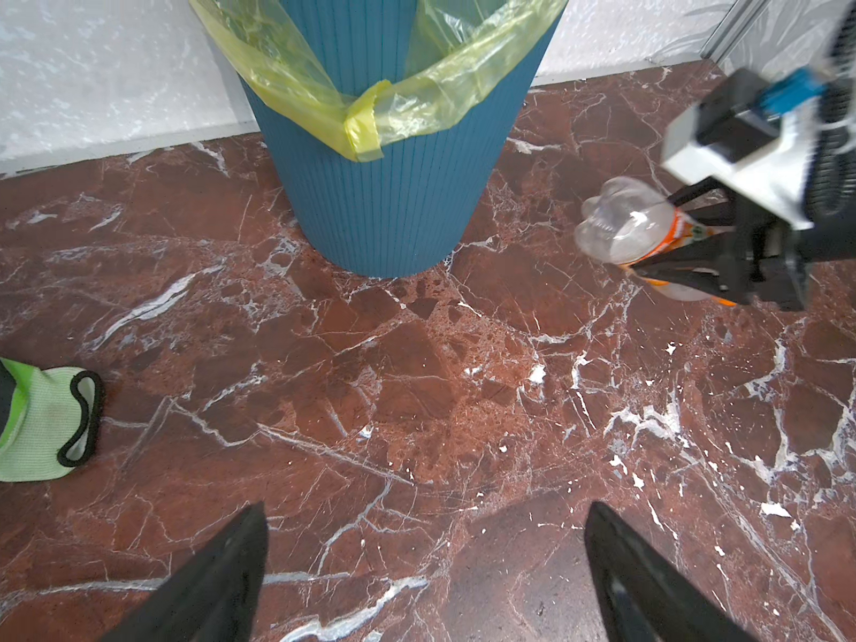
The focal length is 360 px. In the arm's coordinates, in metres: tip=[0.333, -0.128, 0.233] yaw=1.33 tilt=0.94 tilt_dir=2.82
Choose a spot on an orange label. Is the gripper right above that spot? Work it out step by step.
Orange label: pixel (683, 228)
Where the gripper would land: (391, 520)
Gap right in the picture ≈ 0.219 m
Gap up in the picture ≈ 0.191 m
Picture right, in the arm's axes = (cos(yaw), sin(yaw)) = (cos(1.33), sin(1.33)) = (0.238, 0.971)
Picture up, in the arm's axes = (-sin(yaw), cos(yaw)) = (-0.971, 0.238)
Move = gap right × picture right + gap up × picture up = 0.219 × (0.238, 0.971) + 0.191 × (-0.971, 0.238) = (-0.133, 0.258) m
Goal = tip + move = (0.333, -0.128) + (-0.133, 0.258) = (0.200, 0.130) m
Distance to move = √((-0.133)² + 0.258²) = 0.290 m
Lined up (within 0.02 m)? 0.290 ≥ 0.02, so no
